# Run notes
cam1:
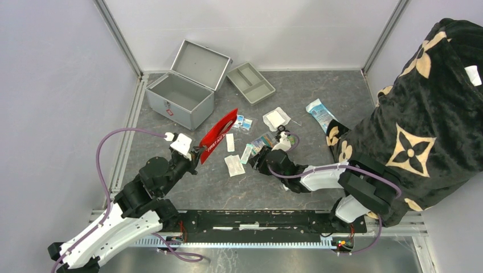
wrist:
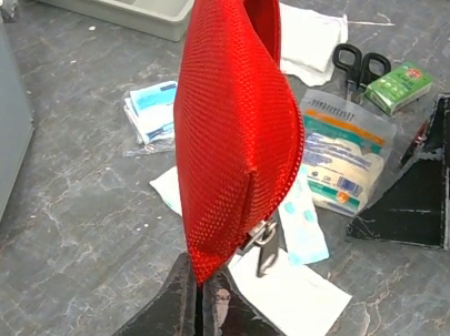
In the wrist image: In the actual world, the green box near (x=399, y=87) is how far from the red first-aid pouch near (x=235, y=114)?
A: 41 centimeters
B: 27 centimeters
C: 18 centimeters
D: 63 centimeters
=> A
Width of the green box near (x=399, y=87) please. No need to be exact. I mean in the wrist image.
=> 4 centimeters
